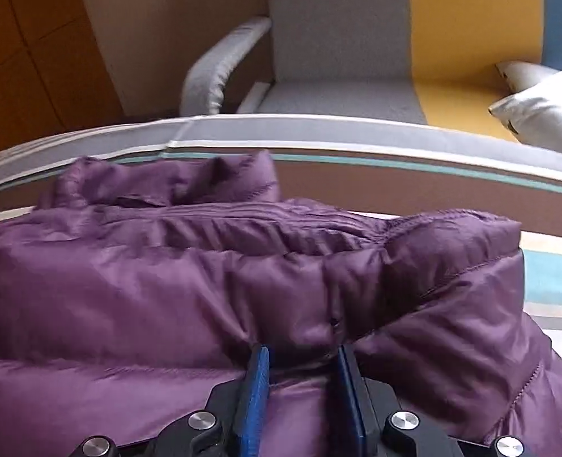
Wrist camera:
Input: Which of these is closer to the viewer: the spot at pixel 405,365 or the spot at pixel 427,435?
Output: the spot at pixel 427,435
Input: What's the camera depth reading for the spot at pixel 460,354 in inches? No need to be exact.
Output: 3 inches
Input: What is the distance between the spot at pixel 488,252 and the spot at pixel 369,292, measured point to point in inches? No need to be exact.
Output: 2 inches
